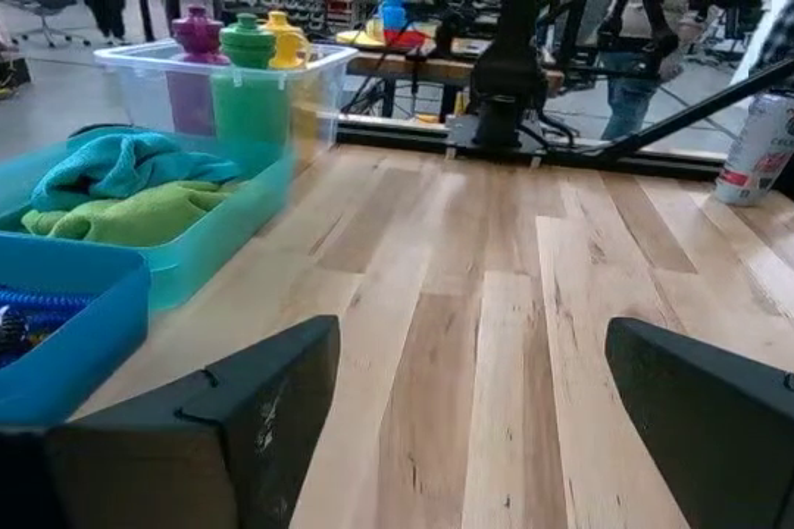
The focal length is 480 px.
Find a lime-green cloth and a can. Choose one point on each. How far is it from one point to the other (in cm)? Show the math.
Lime-green cloth: at (140, 221), depth ≈ 40.1 cm
Can: at (782, 110), depth ≈ 63.5 cm
Difference in the image plane ≈ 74.5 cm
Depth difference = 63.5 - 40.1 = 23.4 cm
Distance = √(difference in the image plane² + depth difference²) = √(74.5² + 23.4²) = 78.1 cm
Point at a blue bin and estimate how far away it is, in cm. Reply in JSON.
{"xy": [34, 390], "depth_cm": 25.1}
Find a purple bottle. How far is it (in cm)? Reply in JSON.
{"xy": [194, 30], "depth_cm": 57.7}
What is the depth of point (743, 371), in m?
0.079
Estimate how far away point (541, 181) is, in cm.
69.9
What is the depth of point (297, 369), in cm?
8.1
